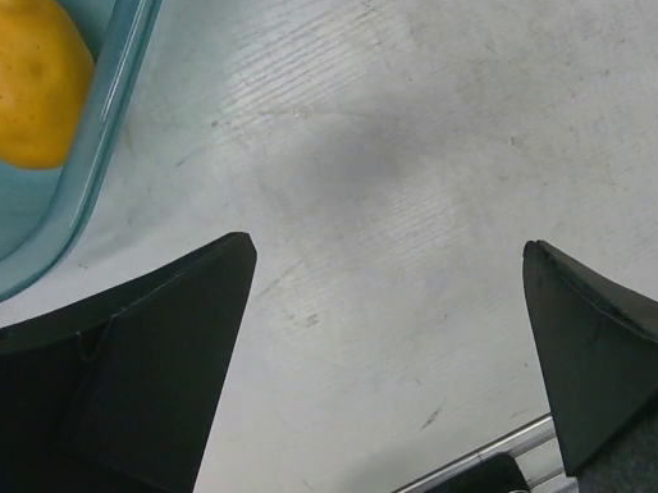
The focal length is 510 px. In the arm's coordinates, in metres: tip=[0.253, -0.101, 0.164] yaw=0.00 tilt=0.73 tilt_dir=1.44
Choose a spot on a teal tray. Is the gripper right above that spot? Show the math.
Teal tray: pixel (124, 71)
Spot straight below the gripper: (368, 179)
Gap right in the picture ~ -0.100 m
Gap up in the picture ~ 0.055 m
Picture right, in the arm's axes = (cos(yaw), sin(yaw)) = (cos(0.00), sin(0.00)) = (1.000, 0.000)
Picture up, in the arm's axes = (-sin(yaw), cos(yaw)) = (0.000, 1.000)
Move = gap right * picture right + gap up * picture up = -0.100 * (1.000, 0.000) + 0.055 * (0.000, 1.000) = (-0.100, 0.055) m
New position = tip + move = (0.253, -0.101) + (-0.100, 0.055) = (0.153, -0.046) m
Distance to move = sqrt((-0.100)**2 + 0.055**2) = 0.114 m
Lined up (within 0.02 m)? 0.114 >= 0.02, so no
